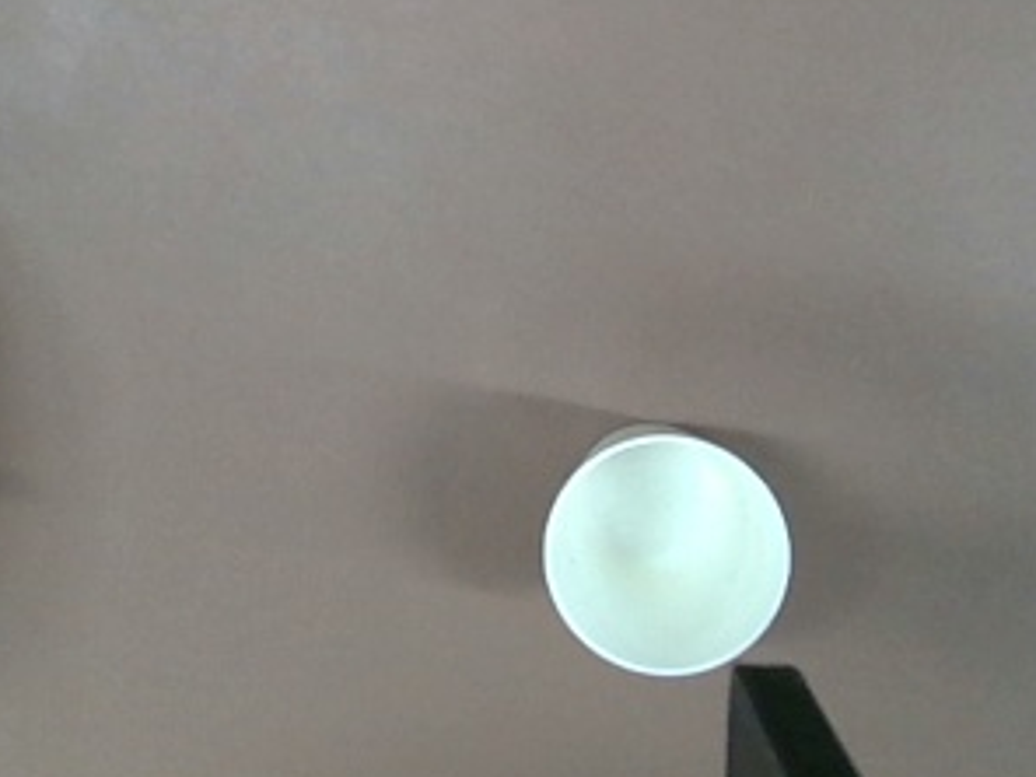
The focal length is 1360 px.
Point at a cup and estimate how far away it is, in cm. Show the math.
Location: (663, 540)
Endpoints: (558, 501), (774, 609)
Size in pixels = √((774 - 558)² + (609 - 501)²) = 241 px
Actual size ≈ 7.6 cm
Depth = focal length · actual size / size in pixels = 1360 · 7.6 / 241 = 42.9 cm
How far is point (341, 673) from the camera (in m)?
0.525
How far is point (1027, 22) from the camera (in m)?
0.493
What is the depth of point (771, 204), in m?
0.504
